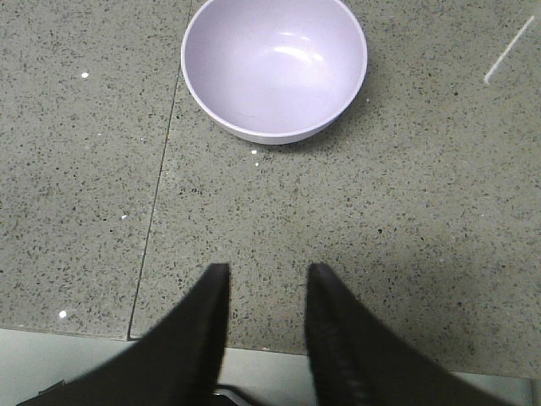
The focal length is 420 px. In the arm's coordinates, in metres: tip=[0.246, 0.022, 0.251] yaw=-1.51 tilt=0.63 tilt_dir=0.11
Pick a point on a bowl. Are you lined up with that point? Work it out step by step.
Bowl: pixel (273, 68)
Where the gripper would land if lowered straight down: (272, 300)
Error right in the image ≈ -0.002 m
Error up in the image ≈ 0.187 m
Image right, in the arm's axes = (cos(yaw), sin(yaw)) = (cos(-1.51), sin(-1.51)) = (0.061, -0.998)
Image up, in the arm's axes = (-sin(yaw), cos(yaw)) = (0.998, 0.061)
Move = error right * image right + error up * image up = -0.002 * (0.061, -0.998) + 0.187 * (0.998, 0.061) = (0.187, 0.013) m
Goal = tip + move = (0.246, 0.022) + (0.187, 0.013) = (0.433, 0.035) m
Length of the move = sqrt(0.187^2 + 0.013^2) = 0.187 m
Lined up (within 0.02 m)? 0.187 >= 0.02, so no
